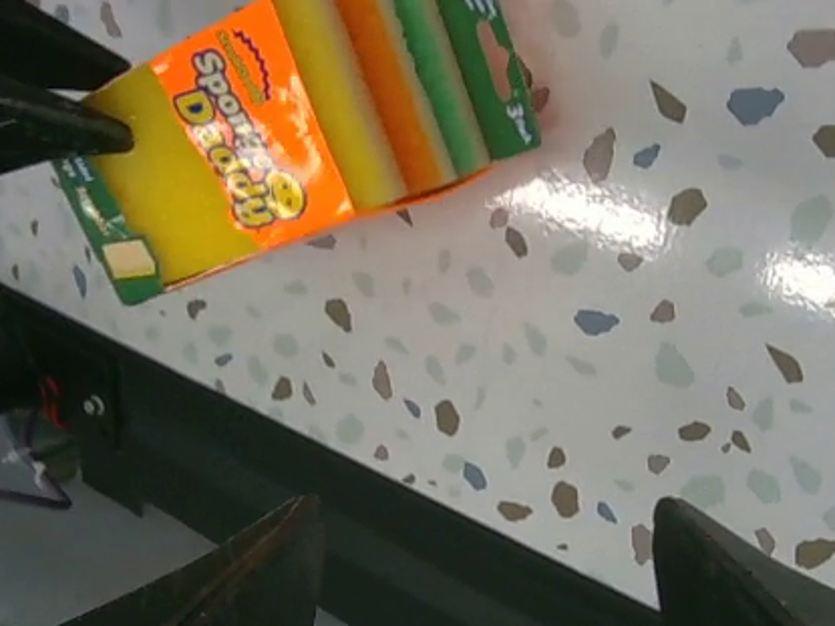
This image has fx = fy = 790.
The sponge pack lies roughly 15.4 centimeters from the fingertips.
